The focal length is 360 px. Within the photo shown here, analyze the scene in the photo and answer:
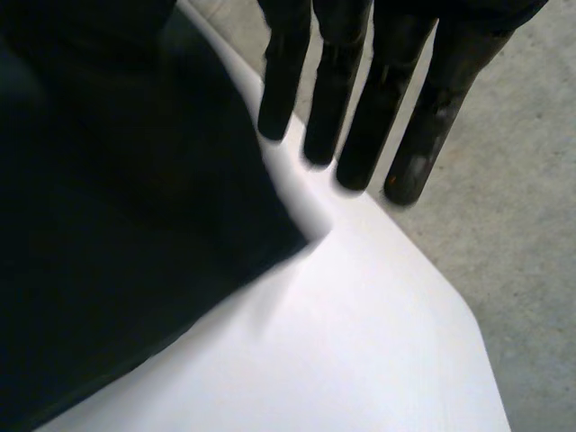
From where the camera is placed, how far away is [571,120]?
55.2 centimetres

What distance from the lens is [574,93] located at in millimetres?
536

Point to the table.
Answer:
(360, 342)
